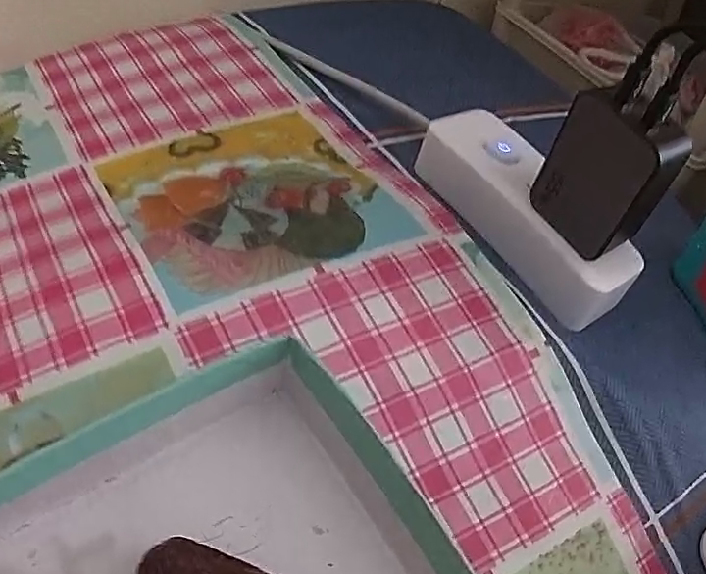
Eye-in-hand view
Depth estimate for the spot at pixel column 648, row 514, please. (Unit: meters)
0.208
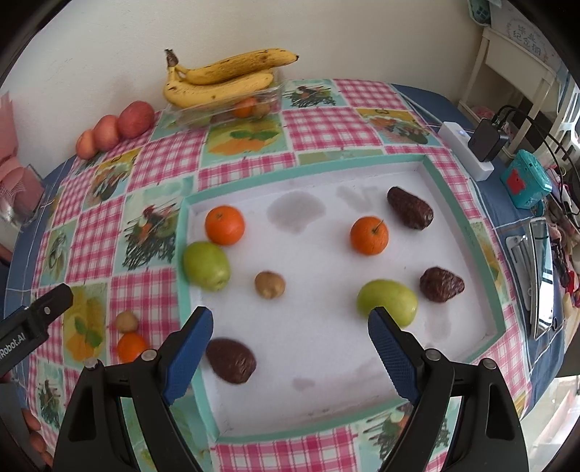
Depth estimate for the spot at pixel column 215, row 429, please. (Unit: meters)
0.127
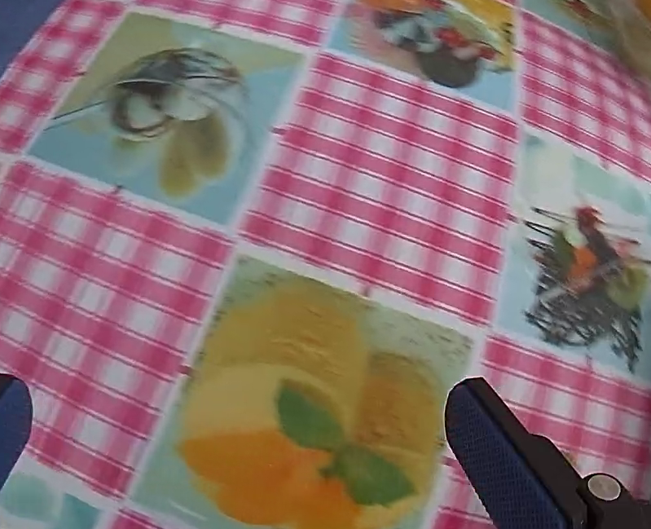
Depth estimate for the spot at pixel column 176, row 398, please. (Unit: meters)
0.188
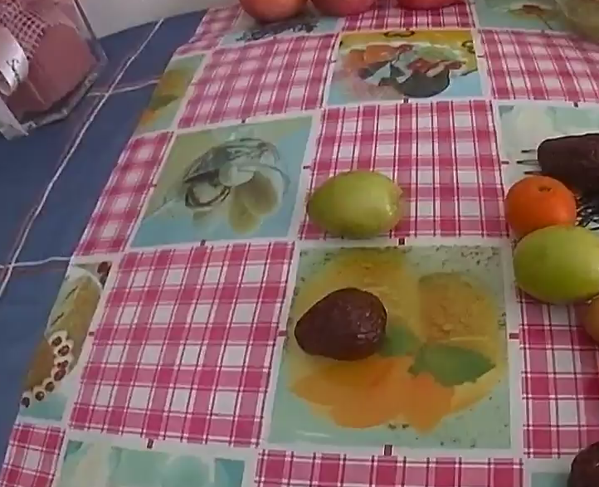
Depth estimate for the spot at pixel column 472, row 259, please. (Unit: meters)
0.262
